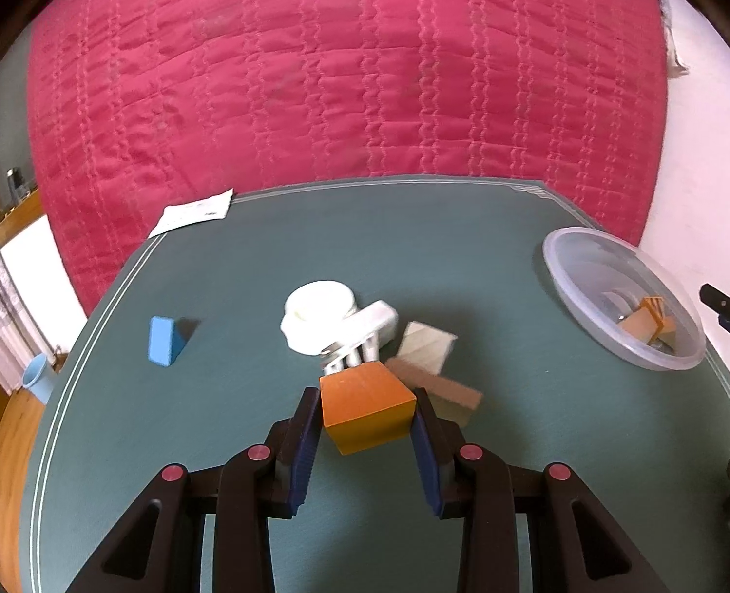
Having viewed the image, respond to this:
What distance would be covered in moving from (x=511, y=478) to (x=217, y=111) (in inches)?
23.39

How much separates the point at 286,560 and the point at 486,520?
122 mm

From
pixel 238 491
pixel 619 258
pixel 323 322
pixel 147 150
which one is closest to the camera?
pixel 238 491

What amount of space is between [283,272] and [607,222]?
32.24 inches

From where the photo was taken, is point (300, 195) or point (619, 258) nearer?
point (619, 258)

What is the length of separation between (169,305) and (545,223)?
0.50 meters

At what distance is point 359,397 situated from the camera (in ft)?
0.34

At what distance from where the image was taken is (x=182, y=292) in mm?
278

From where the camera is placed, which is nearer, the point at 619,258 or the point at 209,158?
the point at 619,258

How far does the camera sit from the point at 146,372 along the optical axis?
7.78 inches

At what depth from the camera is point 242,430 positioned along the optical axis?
16.4cm

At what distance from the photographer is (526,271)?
0.941 feet

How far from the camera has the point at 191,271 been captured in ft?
1.01

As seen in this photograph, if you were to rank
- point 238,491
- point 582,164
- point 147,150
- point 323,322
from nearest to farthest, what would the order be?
point 238,491 → point 323,322 → point 147,150 → point 582,164

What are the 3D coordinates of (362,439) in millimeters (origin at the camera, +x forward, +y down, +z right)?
(97, 50, -1)

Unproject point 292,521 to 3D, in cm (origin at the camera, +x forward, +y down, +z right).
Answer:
(12.2, 11.7, -3.9)

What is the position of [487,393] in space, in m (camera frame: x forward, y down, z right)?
(0.180, 0.064, 0.082)

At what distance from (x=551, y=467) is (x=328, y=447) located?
0.13 meters

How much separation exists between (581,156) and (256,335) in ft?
2.42

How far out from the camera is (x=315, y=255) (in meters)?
0.32

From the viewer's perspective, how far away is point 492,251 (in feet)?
1.03

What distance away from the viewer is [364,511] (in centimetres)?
12.7
